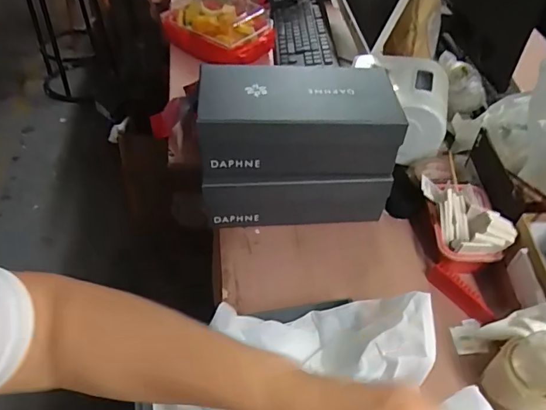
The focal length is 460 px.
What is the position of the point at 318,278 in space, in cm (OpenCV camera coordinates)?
(7.1, 11.7, 69.9)

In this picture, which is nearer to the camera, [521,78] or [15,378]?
[15,378]

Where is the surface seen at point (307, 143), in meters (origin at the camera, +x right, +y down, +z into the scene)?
(0.050, -0.083, 0.682)

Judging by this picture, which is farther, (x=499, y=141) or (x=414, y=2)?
(x=414, y=2)

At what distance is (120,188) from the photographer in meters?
1.833

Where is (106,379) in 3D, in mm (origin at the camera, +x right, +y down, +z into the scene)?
(-122, 129, 325)

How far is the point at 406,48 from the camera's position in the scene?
3.183 ft

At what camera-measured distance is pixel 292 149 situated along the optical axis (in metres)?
0.688

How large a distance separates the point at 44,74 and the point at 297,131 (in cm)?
191.5

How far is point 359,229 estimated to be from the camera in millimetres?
773

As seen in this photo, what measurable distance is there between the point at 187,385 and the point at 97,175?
67.40 inches

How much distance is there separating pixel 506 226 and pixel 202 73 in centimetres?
49.0

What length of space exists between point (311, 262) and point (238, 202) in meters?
0.150

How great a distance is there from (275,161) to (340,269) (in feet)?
0.630

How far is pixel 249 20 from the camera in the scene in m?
1.103

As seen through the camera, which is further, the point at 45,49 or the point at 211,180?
the point at 45,49

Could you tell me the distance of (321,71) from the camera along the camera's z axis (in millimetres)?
736

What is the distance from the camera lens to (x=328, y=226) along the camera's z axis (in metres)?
0.789

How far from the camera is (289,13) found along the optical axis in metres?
1.358

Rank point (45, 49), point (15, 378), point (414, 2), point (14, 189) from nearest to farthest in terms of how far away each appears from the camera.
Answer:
point (15, 378) → point (414, 2) → point (14, 189) → point (45, 49)

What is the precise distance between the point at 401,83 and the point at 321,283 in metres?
0.408

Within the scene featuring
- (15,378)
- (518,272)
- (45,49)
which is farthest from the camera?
(45,49)

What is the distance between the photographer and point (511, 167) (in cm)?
76.7
